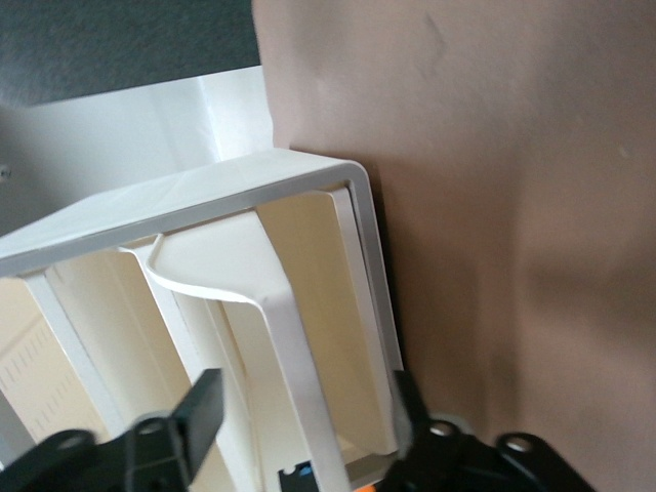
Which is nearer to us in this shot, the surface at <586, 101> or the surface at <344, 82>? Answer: surface at <586, 101>
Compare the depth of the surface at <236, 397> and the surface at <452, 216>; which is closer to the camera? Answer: surface at <452, 216>
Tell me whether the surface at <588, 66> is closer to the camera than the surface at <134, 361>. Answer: Yes
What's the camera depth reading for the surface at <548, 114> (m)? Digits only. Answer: 0.12
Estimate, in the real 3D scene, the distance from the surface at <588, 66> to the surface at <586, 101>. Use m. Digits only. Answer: 0.01
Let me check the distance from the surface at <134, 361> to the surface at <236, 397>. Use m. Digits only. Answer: 0.09
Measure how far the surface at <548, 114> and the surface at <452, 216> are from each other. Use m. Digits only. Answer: 0.08
